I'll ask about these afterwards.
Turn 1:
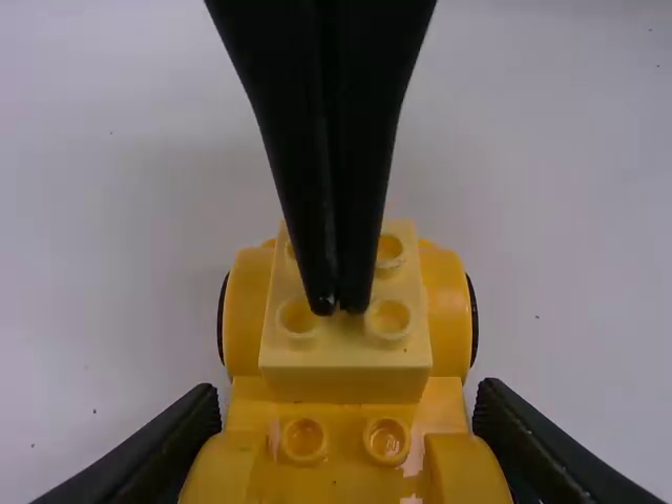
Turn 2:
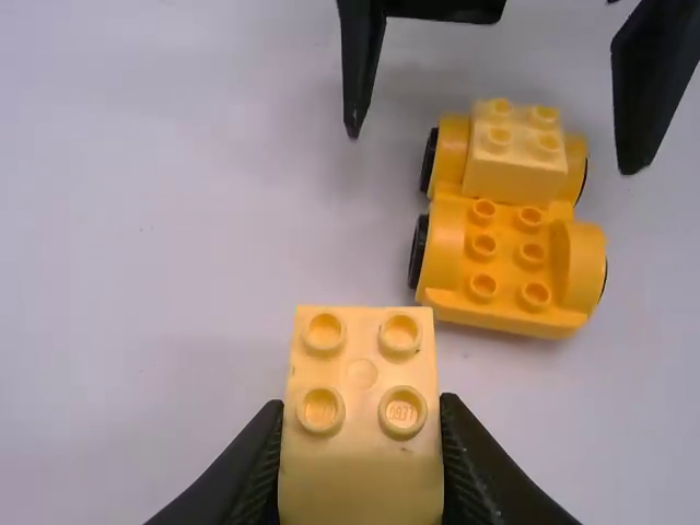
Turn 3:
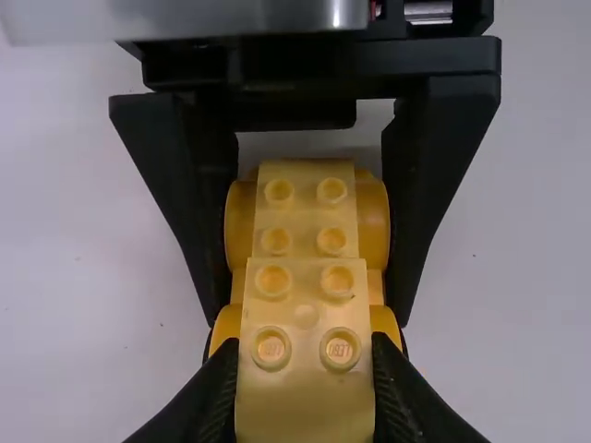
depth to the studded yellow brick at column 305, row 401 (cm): 8.1
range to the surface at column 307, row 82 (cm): 8.7
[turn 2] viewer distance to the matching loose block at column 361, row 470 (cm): 8.4
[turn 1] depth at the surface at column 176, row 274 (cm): 13.6
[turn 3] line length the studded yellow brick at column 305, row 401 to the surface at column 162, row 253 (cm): 9.5
